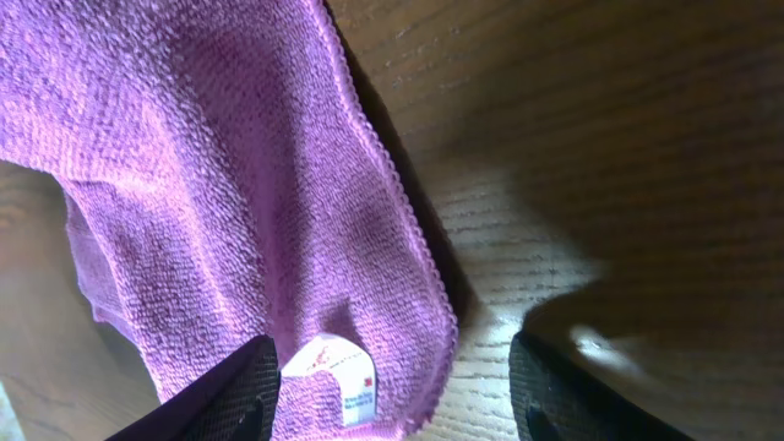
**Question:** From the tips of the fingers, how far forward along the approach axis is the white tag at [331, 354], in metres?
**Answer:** about 0.026 m

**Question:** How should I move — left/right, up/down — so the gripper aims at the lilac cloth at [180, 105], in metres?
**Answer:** 0.048 m left, then 0.057 m up

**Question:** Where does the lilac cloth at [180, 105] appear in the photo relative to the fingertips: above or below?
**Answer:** above

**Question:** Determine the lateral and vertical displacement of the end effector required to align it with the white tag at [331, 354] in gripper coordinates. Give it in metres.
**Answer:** 0.018 m left, then 0.021 m down

